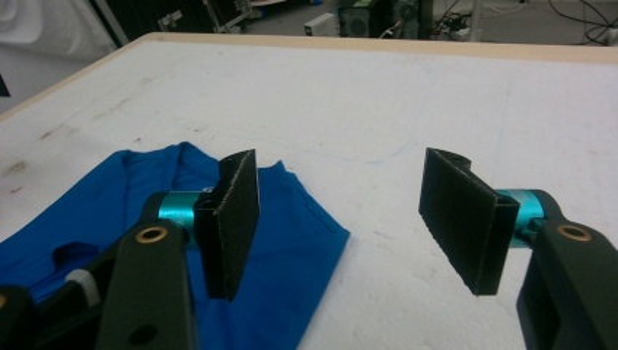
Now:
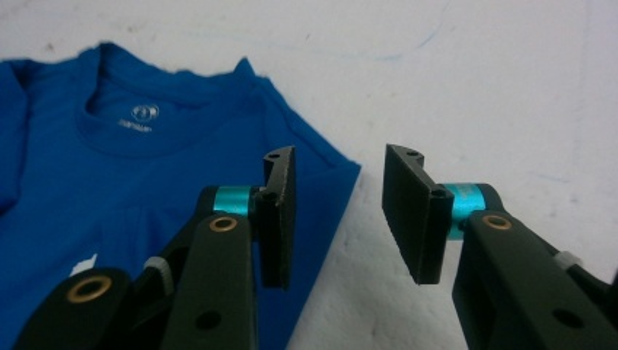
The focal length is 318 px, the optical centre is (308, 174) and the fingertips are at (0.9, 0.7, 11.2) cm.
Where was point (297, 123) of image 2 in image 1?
[312, 203]
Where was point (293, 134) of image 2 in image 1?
[309, 210]
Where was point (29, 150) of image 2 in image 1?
[129, 213]
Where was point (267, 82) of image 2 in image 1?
[293, 175]
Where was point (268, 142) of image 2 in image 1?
[293, 215]
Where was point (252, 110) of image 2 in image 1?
[283, 193]
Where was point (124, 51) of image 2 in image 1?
[195, 148]
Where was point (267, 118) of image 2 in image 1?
[293, 199]
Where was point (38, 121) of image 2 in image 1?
[133, 193]
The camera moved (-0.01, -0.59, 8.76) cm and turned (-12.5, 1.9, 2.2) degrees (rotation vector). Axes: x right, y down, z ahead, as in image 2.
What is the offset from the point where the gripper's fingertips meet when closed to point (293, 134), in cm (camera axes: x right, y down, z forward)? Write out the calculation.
Same point in image 1: (309, 210)
Lens distortion: small
With the camera's turn undone = (309, 210) rotated by (12.5, -1.9, -2.2) degrees = (298, 140)
Parallax in y = 140 - 134 = 6 px, too small to triangulate
Estimated depth ≈ 15.2 cm
Right of the camera = (x - centre x) · depth / focal length = (293 - 308) · 15.2 / 318 = -0.7 cm
Down from the camera = (y - centre y) · depth / focal length = (134 - 174) · 15.2 / 318 = -1.9 cm
From the fingertips = (right, down, depth) - fingertips = (-0.7, -1.9, 15.2) - (0.9, 0.7, 11.2) = (-1.6, -2.6, 4.0) cm
Would closing now pinch that exact spot? no
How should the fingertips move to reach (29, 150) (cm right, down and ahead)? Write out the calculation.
Same point in image 1: (129, 213)
Lens distortion: small
With the camera's turn undone = (129, 213) rotated by (12.5, -1.9, -2.2) degrees = (116, 151)
Parallax in x = 116 - 29 = 87 px
Pixels from centre = 116 - 308 = -192 px
Depth = (focal length · move right - pixels from centre · move ahead) / parallax = (318 · (-0.01) - (-192) · 8.76) / 87 = (-3.18 - (-1681.92)) / 87 = 1678.74 / 87 = 19.3 cm
Right of the camera ≈ -17.1 cm
Down from the camera ≈ -1.5 cm
From the fingertips = (right, down, depth) - fingertips = (-17.1, -1.5, 19.3) - (0.9, 0.7, 11.2) = (-18.0, -2.2, 8.1) cm
Would closing now pinch that exact spot? no
